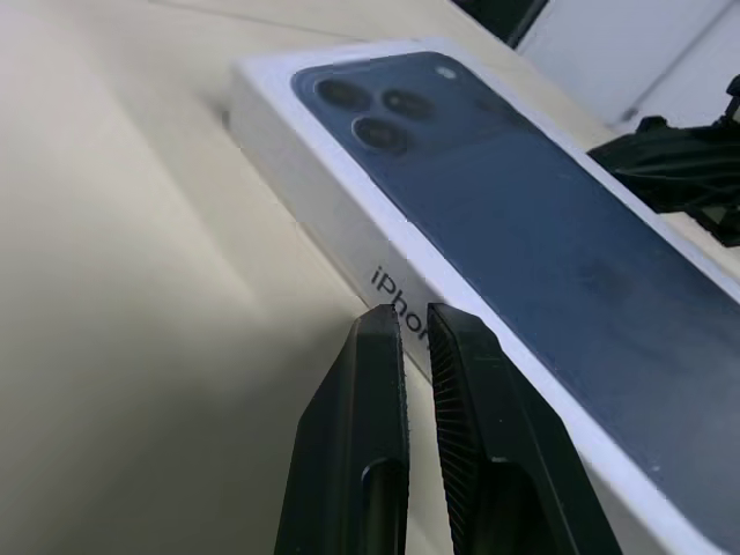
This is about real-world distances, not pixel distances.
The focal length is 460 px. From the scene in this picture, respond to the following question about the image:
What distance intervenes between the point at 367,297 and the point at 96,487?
72 millimetres

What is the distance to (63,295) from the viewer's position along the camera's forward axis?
93 millimetres

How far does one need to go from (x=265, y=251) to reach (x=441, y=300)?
5.2cm

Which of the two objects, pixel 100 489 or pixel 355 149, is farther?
pixel 355 149

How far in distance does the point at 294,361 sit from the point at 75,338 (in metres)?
0.045

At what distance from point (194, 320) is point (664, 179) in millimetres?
165

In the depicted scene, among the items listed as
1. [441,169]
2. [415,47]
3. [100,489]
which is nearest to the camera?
[100,489]

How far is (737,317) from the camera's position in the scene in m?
0.138

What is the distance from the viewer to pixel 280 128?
0.124 m

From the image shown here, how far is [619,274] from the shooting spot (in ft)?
0.427

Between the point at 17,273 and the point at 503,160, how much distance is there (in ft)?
0.435

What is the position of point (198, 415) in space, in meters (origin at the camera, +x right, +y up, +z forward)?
(-0.034, -0.027, 0.089)

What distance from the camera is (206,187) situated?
13.1cm

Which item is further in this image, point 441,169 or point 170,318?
point 441,169

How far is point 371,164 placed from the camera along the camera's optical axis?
0.397 ft

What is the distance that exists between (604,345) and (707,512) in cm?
3.8

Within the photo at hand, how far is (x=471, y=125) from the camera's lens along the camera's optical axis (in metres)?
0.154

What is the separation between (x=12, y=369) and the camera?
8.1 centimetres

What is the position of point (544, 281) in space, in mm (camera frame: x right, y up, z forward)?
(44, 0, 116)

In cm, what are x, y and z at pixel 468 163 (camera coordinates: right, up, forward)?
(3.0, 3.5, 13.7)

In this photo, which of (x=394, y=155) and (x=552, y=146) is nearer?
(x=394, y=155)

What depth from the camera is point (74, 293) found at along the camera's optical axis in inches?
3.72

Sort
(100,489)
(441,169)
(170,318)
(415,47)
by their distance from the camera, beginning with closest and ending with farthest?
(100,489)
(170,318)
(441,169)
(415,47)
